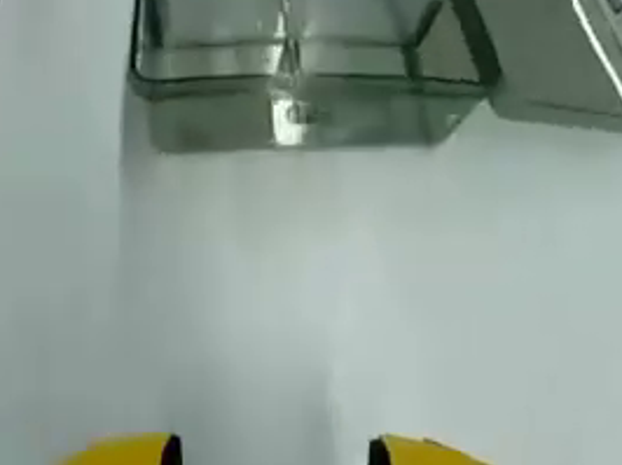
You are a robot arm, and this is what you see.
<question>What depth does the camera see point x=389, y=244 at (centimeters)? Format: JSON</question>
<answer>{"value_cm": 17.6}</answer>
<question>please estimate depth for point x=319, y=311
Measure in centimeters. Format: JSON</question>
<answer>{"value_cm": 16.5}</answer>
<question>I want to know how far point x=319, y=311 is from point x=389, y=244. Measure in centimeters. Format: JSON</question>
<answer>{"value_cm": 3.6}</answer>
